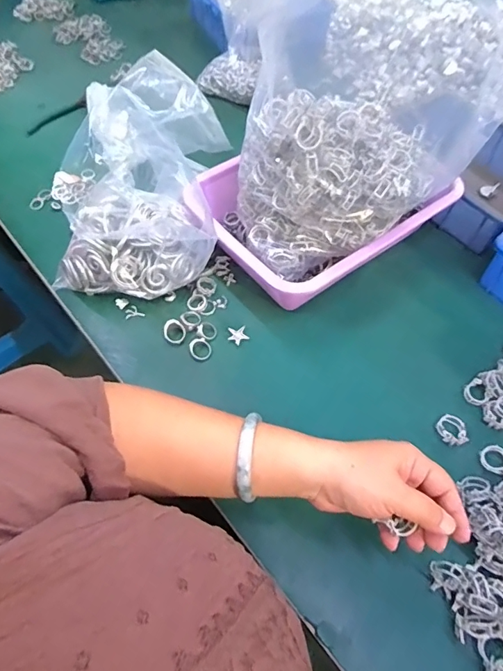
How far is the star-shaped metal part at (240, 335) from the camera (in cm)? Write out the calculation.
Edge pixels: (227, 338), (249, 338)
True span ≈ 2.6 cm
Apparent span = 249 - 227 = 22 px
Focal length ≈ 440 px
Distance from the camera = focal length · true span / apparent span = 440 · 2.6 / 22 = 52.0 cm
